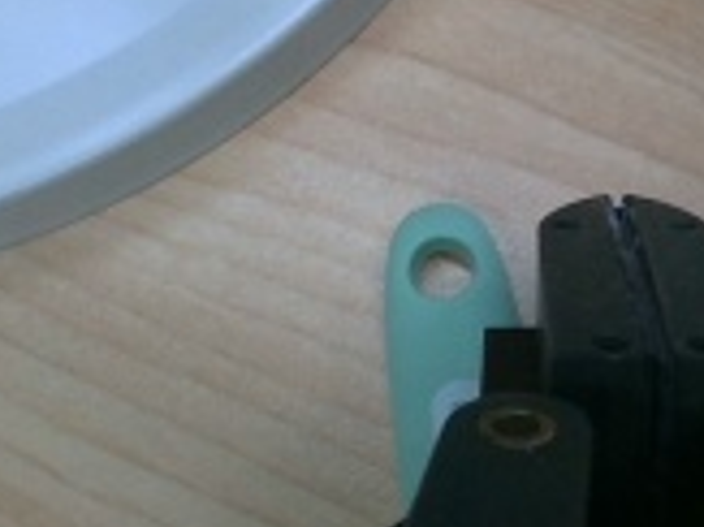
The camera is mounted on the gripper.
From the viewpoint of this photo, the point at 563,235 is 91 millimetres away.
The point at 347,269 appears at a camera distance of 124 millimetres.
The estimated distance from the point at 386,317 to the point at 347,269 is 9 millimetres.
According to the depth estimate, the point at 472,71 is 127 millimetres from the camera.
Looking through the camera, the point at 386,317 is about 119 millimetres away.
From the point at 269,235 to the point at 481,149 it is 30 millimetres.
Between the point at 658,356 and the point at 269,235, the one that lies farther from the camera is the point at 269,235.
